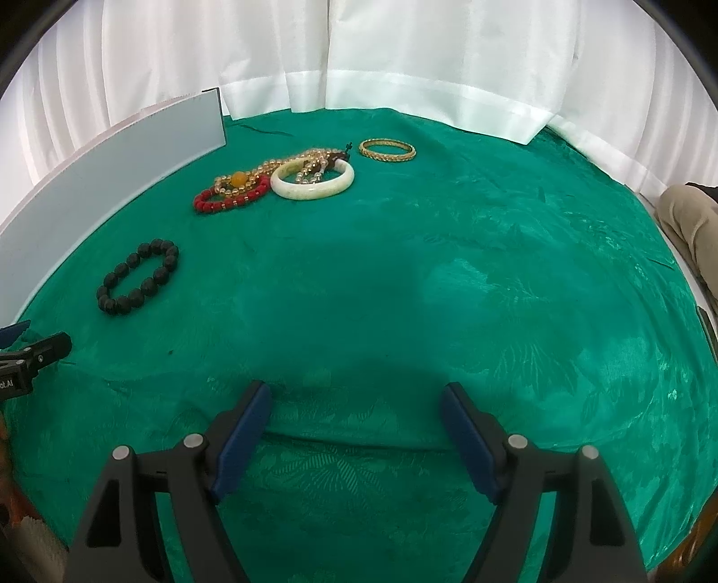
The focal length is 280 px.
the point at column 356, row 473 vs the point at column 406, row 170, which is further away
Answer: The point at column 406, row 170.
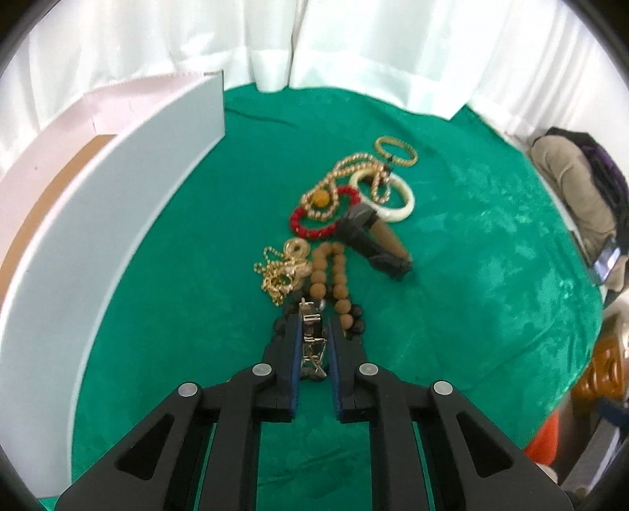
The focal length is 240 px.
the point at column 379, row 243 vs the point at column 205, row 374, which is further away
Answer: The point at column 379, row 243.
